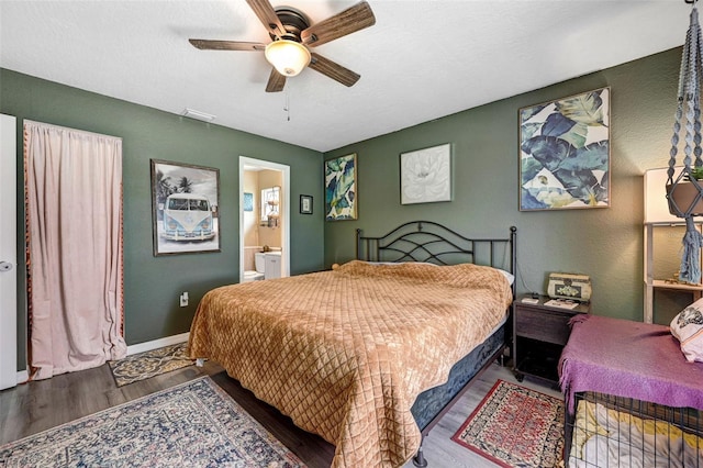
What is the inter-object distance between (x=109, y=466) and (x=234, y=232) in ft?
8.47

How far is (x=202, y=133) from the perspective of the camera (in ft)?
11.4

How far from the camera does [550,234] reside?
266 centimetres

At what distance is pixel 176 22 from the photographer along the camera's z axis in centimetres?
184

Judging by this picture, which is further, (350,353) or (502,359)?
(502,359)

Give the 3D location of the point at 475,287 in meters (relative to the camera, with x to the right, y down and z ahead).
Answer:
(1.12, 0.48, 2.57)

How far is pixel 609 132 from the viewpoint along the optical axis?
235cm

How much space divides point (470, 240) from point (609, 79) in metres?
1.78

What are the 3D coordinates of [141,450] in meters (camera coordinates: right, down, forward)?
(-1.21, 1.24, 1.63)

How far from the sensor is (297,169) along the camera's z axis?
4.48m

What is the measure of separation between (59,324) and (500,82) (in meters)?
4.53

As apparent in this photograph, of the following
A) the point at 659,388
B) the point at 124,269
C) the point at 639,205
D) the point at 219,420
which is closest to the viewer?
the point at 659,388

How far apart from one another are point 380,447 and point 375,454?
38 millimetres

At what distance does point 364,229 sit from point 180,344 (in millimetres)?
2728

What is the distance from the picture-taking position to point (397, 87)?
267 centimetres

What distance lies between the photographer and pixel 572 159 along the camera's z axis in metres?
2.52

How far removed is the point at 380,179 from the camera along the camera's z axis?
4.06 meters

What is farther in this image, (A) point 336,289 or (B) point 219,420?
(A) point 336,289

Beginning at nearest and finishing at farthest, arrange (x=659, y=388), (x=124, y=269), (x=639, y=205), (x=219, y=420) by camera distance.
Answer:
1. (x=659, y=388)
2. (x=219, y=420)
3. (x=639, y=205)
4. (x=124, y=269)

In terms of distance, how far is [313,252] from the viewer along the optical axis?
4.76 meters

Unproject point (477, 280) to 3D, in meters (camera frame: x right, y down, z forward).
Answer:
(1.15, 0.43, 2.60)

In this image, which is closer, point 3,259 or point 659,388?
point 659,388

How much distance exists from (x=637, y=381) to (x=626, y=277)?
4.80 feet
